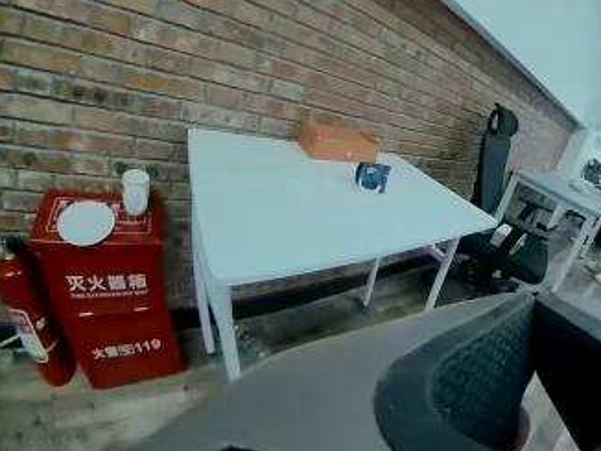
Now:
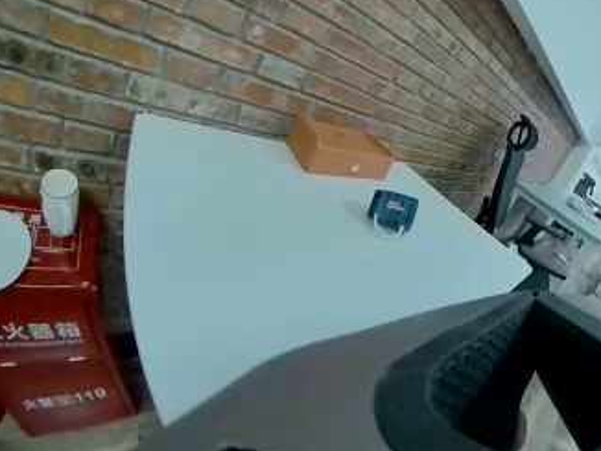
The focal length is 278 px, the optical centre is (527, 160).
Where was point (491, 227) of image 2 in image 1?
[479, 203]
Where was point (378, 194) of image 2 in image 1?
[361, 165]
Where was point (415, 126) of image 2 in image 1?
[400, 122]
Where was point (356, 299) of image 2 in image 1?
[338, 220]
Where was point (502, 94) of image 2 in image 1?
[476, 88]
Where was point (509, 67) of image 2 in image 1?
[477, 64]
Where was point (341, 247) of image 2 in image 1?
[333, 196]
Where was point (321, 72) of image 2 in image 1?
[317, 88]
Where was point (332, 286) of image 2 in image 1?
[323, 212]
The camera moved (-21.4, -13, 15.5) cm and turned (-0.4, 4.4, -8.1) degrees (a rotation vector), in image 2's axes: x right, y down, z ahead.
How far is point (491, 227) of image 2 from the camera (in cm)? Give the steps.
In image 1: (479, 203)
Lens distortion: small
Without the rotation = (479, 203) rotated by (0.4, -4.4, 8.1) degrees = (451, 193)
Parallax in x = 451 - 491 = -40 px
Pixels from centre = 451 - 527 = -76 px
Depth = (focal length × move right - pixels from centre × move ahead) / parallax = (278 × (-21.4) - (-76) × 15.5) / (-40) = (-5949.2 - (-1178)) / (-40) = -4771.2 / (-40) = 119.3 cm
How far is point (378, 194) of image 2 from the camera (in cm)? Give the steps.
In image 1: (361, 165)
Lens distortion: too large to triangulate
Depth by eye ≈ 51.4 cm
